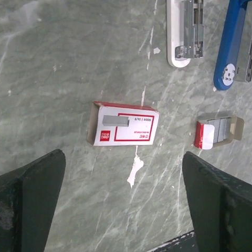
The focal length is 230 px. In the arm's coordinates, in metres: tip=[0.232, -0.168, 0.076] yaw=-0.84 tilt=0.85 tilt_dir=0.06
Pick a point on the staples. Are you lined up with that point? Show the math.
Staples: at (220, 129)
Where the gripper would land, going straight down: (79, 129)
Gap right in the picture ≈ 0.207 m
Gap up in the picture ≈ -0.030 m
Picture right, in the arm's axes = (cos(yaw), sin(yaw)) = (cos(-0.84), sin(-0.84)) = (0.667, -0.745)
Picture up, in the arm's axes = (-sin(yaw), cos(yaw)) = (0.745, 0.667)
Move = gap right * picture right + gap up * picture up = 0.207 * (0.667, -0.745) + (-0.030) * (0.745, 0.667) = (0.116, -0.174) m
Target = tip + move = (0.232, -0.168) + (0.116, -0.174) = (0.348, -0.342) m
Distance to move = sqrt(0.116^2 + (-0.174)^2) = 0.209 m
Lined up (within 0.02 m)? 0.209 >= 0.02, so no
